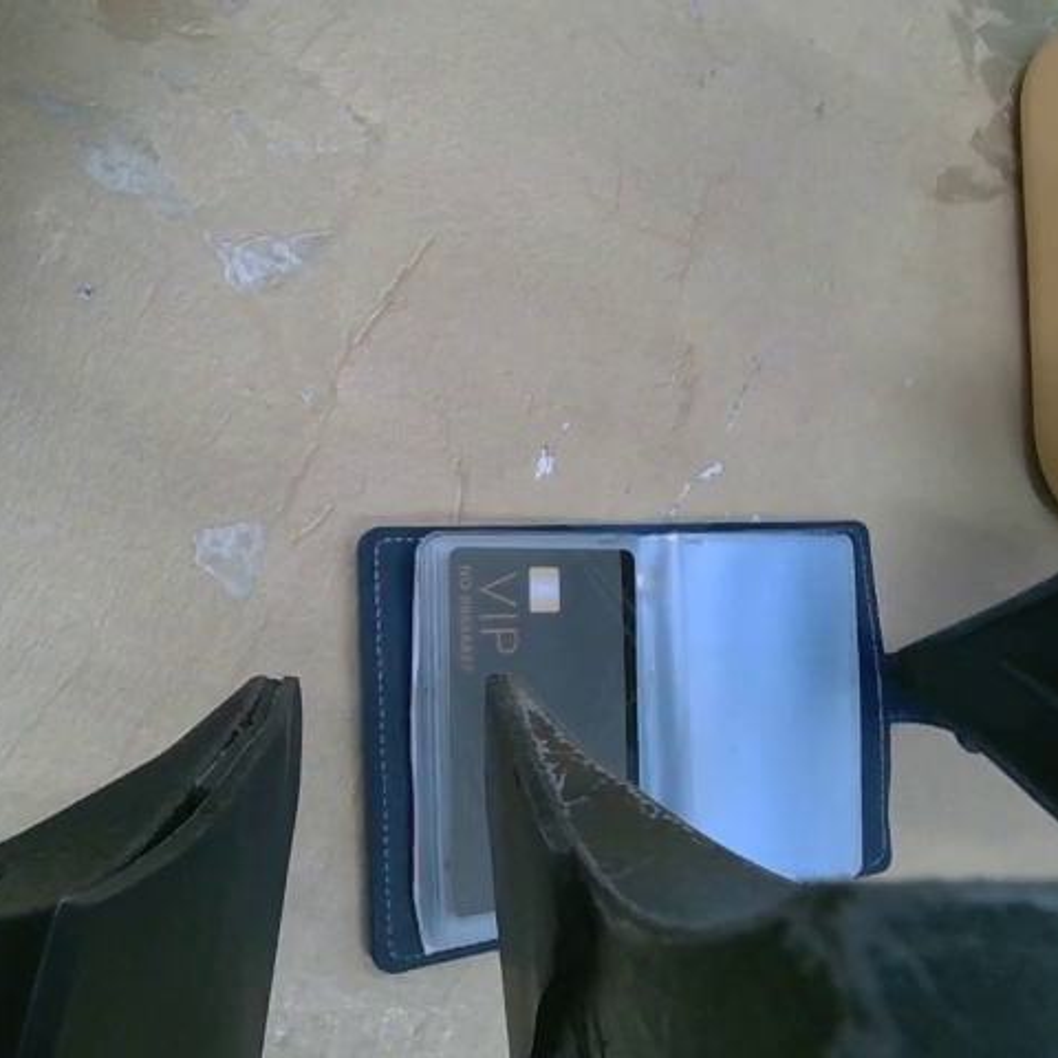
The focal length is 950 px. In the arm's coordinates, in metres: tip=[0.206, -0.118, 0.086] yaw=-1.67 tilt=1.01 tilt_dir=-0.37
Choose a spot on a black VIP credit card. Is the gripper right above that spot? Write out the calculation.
Black VIP credit card: pixel (538, 600)
Where the gripper would land: (272, 685)
Offset right in the picture ≈ 0.064 m
Offset up in the picture ≈ 0.020 m
Picture right, in the arm's axes = (cos(yaw), sin(yaw)) = (cos(-1.67), sin(-1.67)) = (-0.099, -0.995)
Picture up, in the arm's axes = (-sin(yaw), cos(yaw)) = (0.995, -0.099)
Move = offset right × picture right + offset up × picture up = 0.064 × (-0.099, -0.995) + 0.020 × (0.995, -0.099) = (0.014, -0.066) m
Target = tip + move = (0.206, -0.118) + (0.014, -0.066) = (0.220, -0.184) m
Length of the move = √(0.014² + (-0.066)²) = 0.067 m
Lined up (within 0.02 m)? 0.067 ≥ 0.02, so no
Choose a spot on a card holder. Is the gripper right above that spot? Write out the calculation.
Card holder: pixel (752, 750)
Where the gripper would land: (272, 685)
Offset right in the picture ≈ 0.128 m
Offset up in the picture ≈ -0.017 m
Picture right, in the arm's axes = (cos(yaw), sin(yaw)) = (cos(-1.67), sin(-1.67)) = (-0.099, -0.995)
Picture up, in the arm's axes = (-sin(yaw), cos(yaw)) = (0.995, -0.099)
Move = offset right × picture right + offset up × picture up = 0.128 × (-0.099, -0.995) + (-0.017) × (0.995, -0.099) = (-0.030, -0.126) m
Target = tip + move = (0.206, -0.118) + (-0.030, -0.126) = (0.176, -0.244) m
Length of the move = √((-0.030)² + (-0.126)²) = 0.130 m
Lined up (within 0.02 m)? 0.130 ≥ 0.02, so no
